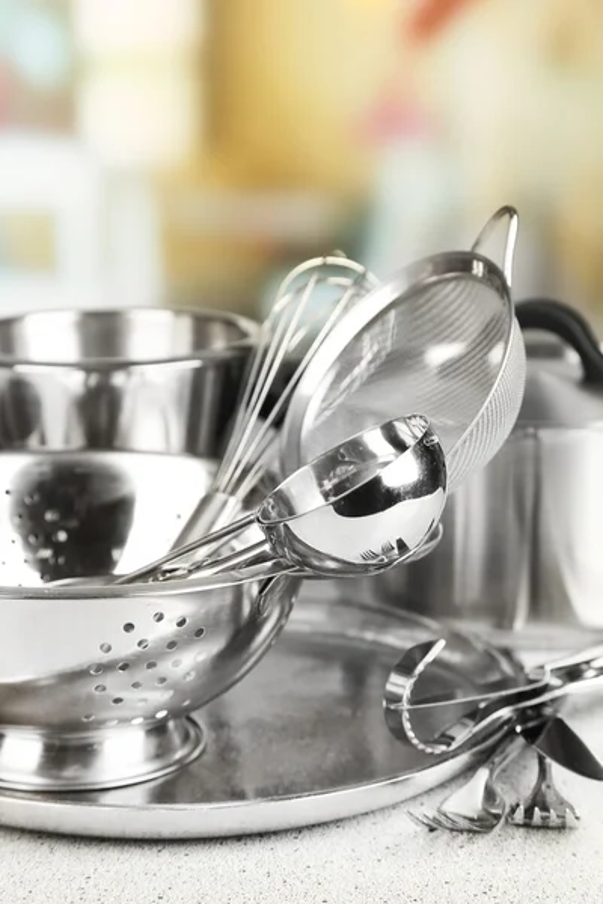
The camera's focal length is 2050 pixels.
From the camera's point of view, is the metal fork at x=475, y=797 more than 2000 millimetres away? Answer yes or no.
no

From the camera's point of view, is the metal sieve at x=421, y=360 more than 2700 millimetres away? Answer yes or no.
no

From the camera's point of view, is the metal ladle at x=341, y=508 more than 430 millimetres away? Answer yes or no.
yes

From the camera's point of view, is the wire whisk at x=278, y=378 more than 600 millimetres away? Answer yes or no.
yes

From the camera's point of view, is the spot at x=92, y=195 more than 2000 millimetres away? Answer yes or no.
no

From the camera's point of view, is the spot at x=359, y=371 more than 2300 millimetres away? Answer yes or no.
no

